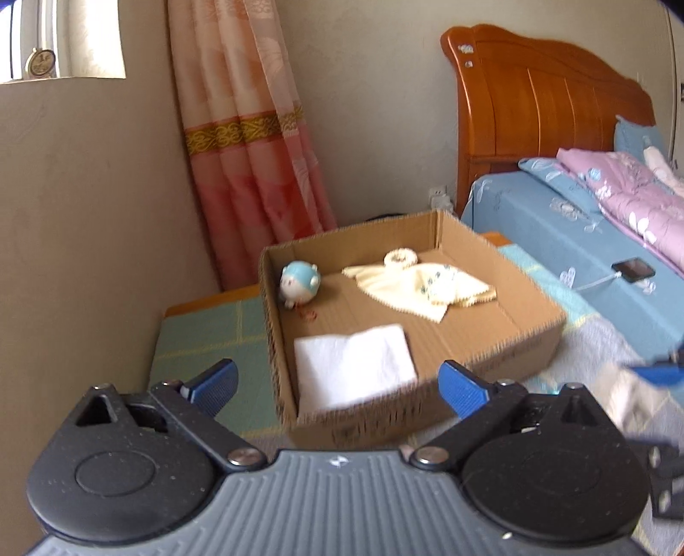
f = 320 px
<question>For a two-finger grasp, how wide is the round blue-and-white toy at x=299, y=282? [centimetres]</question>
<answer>About 4.6 cm</answer>
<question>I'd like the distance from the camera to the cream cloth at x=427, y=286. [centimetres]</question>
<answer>About 36.2 cm</answer>
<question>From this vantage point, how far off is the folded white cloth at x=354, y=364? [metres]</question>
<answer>About 0.288 m</answer>
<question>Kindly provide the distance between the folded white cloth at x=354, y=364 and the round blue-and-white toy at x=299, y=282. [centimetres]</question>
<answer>About 11.9 cm</answer>
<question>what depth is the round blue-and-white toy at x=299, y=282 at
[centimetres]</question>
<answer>About 35.8 cm</answer>
